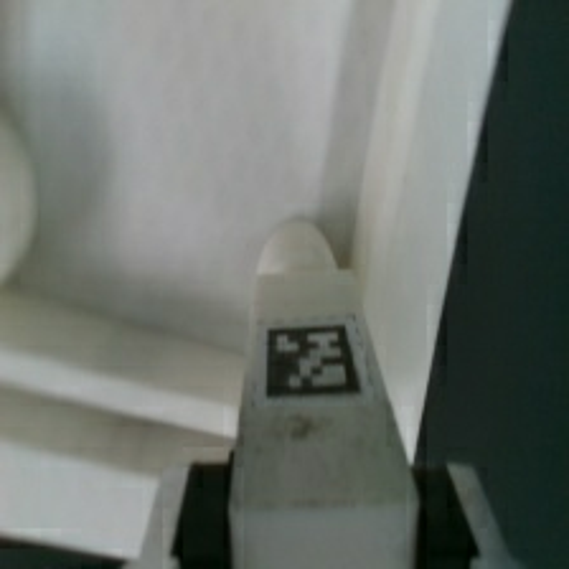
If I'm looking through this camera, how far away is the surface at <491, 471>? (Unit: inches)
Estimated at 7.1in.

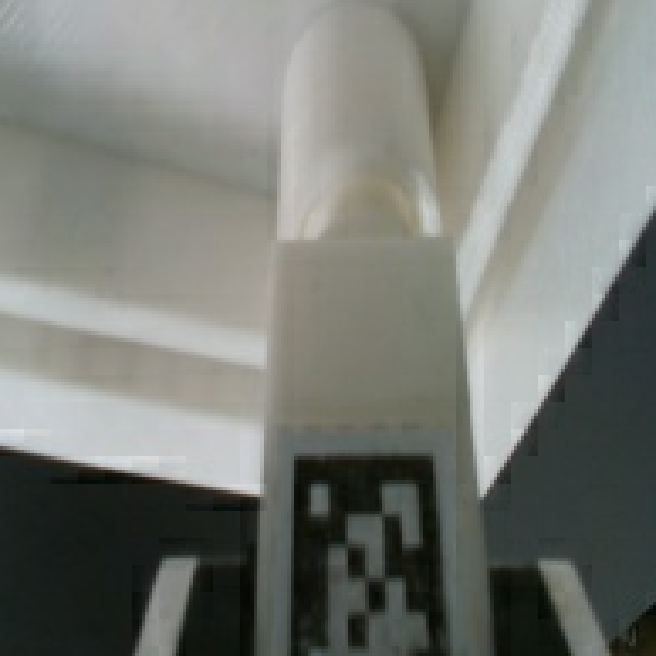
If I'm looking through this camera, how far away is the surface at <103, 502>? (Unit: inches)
Estimated at 8.1in.

